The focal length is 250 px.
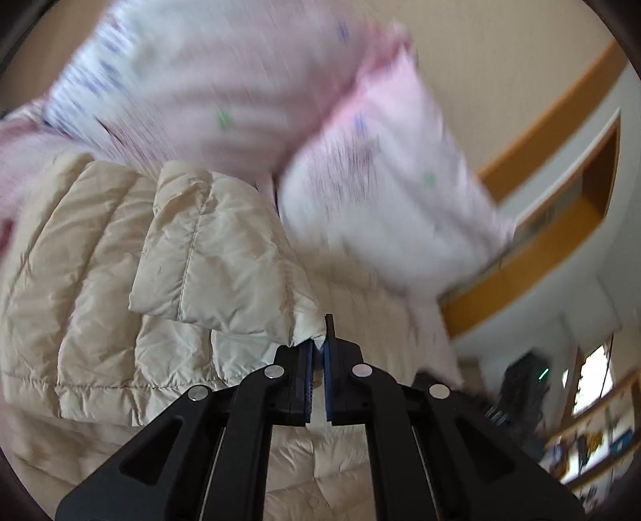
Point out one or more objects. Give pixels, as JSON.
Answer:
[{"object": "sleeve", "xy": [223, 249]}]

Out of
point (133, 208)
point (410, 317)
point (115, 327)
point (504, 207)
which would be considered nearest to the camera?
point (115, 327)

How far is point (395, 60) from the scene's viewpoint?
24.8 centimetres

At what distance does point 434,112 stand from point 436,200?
13.9cm

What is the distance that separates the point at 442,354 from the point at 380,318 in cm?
30.2

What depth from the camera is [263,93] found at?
0.25 metres

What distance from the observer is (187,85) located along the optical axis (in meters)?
0.20

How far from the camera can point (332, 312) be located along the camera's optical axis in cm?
32.7

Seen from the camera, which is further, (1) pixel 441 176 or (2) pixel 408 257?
(2) pixel 408 257

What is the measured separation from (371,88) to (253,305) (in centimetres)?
34.8

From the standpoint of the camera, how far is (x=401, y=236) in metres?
0.41

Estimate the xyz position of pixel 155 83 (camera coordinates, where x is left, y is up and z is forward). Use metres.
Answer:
(0.190, 0.208, 0.183)

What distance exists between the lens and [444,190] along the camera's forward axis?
1.108 feet

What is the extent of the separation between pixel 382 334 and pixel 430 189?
9.55 inches

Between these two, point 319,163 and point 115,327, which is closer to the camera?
point 115,327

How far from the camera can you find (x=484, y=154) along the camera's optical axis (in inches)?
19.15

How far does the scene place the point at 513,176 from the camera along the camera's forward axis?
54.1cm

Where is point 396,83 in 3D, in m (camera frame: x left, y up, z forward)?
(-0.110, 0.252, 0.268)
